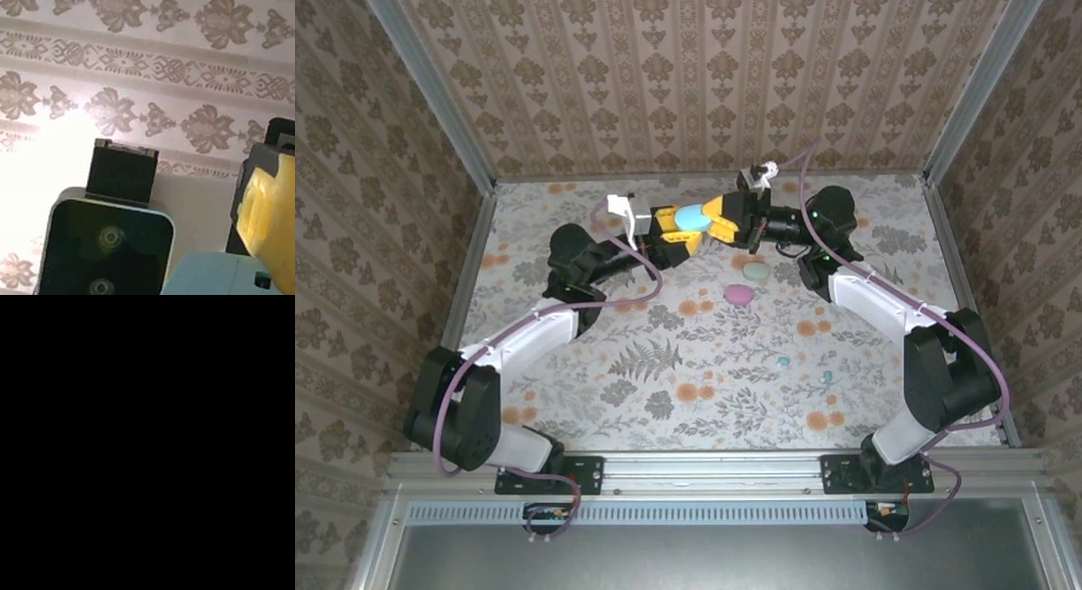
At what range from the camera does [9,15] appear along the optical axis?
73.6cm

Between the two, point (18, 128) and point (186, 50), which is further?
point (18, 128)

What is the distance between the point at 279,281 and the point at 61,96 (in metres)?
0.678

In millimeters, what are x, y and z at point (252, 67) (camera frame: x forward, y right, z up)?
(680, 134, 101)

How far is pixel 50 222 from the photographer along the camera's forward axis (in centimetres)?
18.0

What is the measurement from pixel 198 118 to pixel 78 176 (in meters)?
0.198

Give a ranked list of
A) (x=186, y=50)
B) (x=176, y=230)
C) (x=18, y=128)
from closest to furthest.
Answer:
1. (x=176, y=230)
2. (x=186, y=50)
3. (x=18, y=128)

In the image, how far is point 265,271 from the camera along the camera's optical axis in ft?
0.327

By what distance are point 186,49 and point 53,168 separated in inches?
10.27

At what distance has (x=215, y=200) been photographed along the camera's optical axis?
0.195m

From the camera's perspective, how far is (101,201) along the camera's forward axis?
0.593 ft

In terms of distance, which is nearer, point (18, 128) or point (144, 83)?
point (144, 83)

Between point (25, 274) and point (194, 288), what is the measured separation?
0.822 metres

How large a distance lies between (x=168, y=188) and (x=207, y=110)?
0.525 meters

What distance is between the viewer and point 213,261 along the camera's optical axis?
0.331 ft

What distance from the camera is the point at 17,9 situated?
0.731 m

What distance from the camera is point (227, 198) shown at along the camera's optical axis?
195mm

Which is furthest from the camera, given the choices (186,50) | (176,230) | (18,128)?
(18,128)

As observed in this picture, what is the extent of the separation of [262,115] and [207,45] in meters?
0.115

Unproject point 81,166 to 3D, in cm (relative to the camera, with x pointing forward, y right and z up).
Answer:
(78.3, -9.3, -2.8)

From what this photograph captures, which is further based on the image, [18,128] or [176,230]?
[18,128]

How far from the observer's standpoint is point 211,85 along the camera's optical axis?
70.0cm

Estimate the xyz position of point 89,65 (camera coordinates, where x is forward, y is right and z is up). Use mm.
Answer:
(731, -75, 107)
